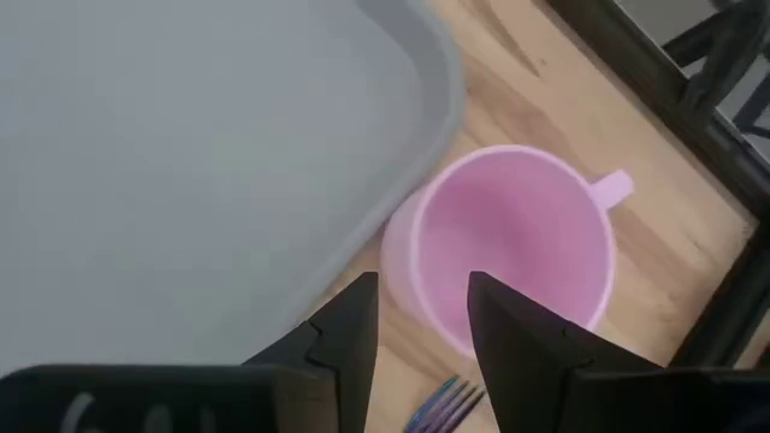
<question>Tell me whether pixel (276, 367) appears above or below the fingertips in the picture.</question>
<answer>below</answer>
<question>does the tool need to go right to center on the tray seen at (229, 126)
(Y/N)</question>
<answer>N</answer>
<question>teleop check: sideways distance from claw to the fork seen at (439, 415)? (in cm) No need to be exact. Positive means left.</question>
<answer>-2</answer>
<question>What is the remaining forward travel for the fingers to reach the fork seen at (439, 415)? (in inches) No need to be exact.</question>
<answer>3</answer>
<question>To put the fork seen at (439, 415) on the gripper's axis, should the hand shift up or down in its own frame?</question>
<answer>down</answer>
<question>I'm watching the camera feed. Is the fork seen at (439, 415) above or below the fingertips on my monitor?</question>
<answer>below</answer>
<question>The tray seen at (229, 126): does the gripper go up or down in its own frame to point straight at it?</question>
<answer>up</answer>
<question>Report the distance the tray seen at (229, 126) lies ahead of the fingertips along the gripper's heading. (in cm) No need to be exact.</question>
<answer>13</answer>
